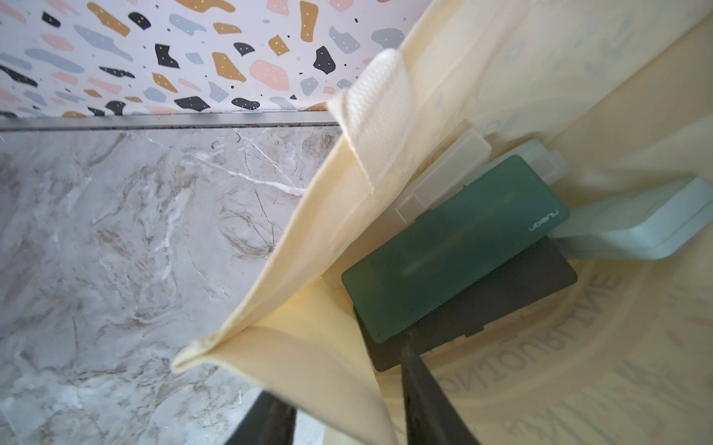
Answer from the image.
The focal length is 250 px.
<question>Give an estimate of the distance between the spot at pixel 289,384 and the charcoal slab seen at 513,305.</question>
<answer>Straight line: 8.6 in.</answer>
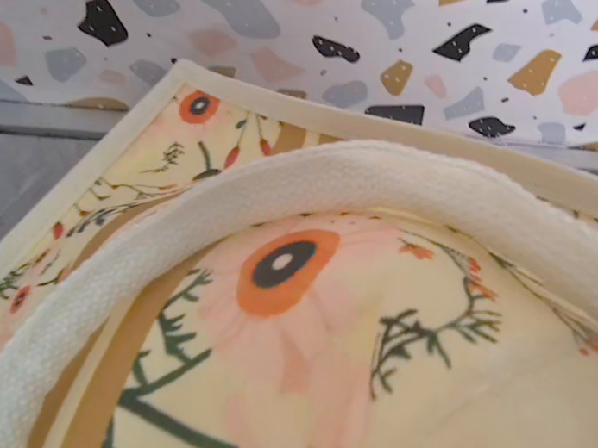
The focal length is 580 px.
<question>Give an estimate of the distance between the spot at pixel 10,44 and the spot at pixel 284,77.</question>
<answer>Straight line: 7.8 in.</answer>
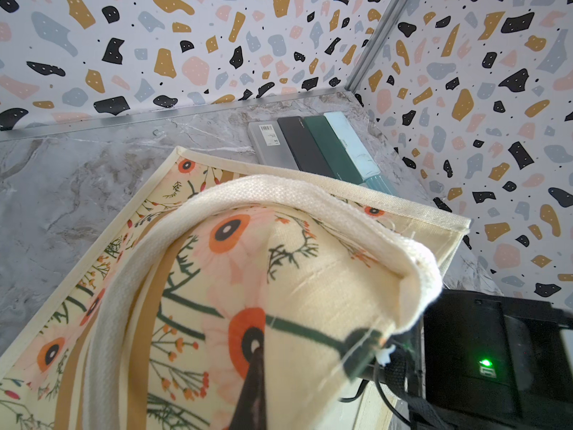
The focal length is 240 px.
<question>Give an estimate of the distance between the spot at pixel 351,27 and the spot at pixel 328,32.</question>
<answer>Straight line: 2.8 in.</answer>
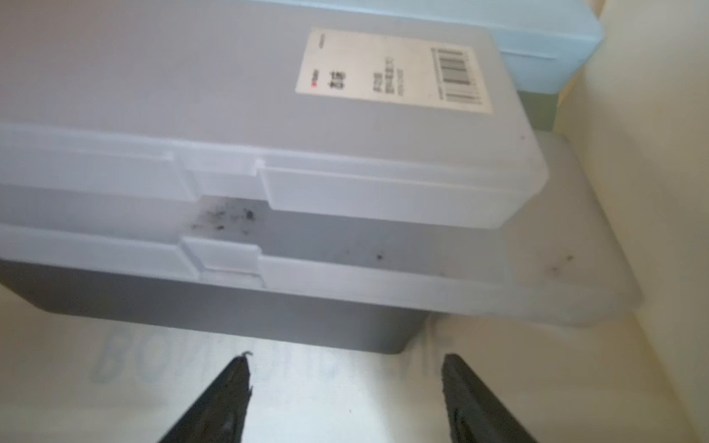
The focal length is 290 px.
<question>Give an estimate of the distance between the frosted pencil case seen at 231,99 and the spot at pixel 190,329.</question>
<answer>Straight line: 6.1 in.</answer>
